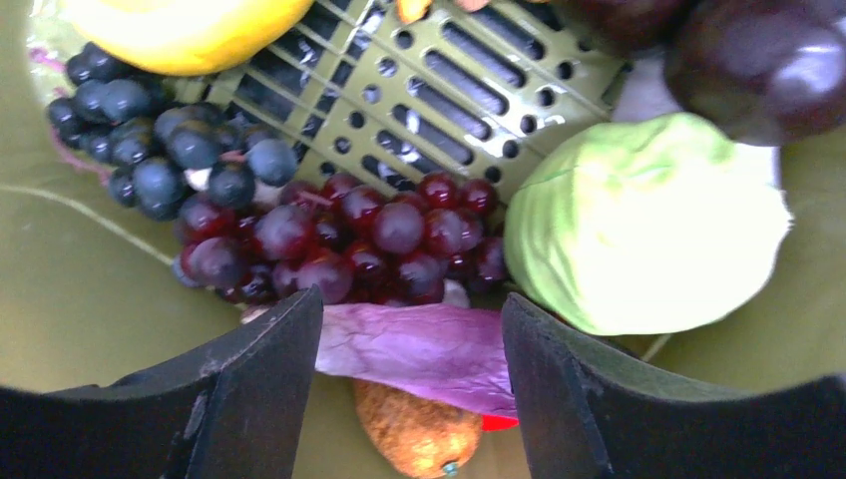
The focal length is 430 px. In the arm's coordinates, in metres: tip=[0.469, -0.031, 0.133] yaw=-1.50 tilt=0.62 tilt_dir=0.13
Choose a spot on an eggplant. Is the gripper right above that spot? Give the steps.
Eggplant: pixel (756, 55)
Going straight down, the gripper lands at: (413, 276)
Gap right in the image ≈ 0.108 m
Gap up in the image ≈ 0.079 m
Image right, in the arm's axes = (cos(yaw), sin(yaw)) = (cos(-1.50), sin(-1.50)) = (0.071, -0.997)
Image up, in the arm's axes = (-sin(yaw), cos(yaw)) = (0.997, 0.071)
Move = gap right × image right + gap up × image up = 0.108 × (0.071, -0.997) + 0.079 × (0.997, 0.071) = (0.086, -0.102) m
New position = tip + move = (0.469, -0.031) + (0.086, -0.102) = (0.555, -0.133) m
Distance to move = √(0.086² + (-0.102)²) = 0.133 m
Lined up (within 0.02 m)? 0.133 ≥ 0.02, so no
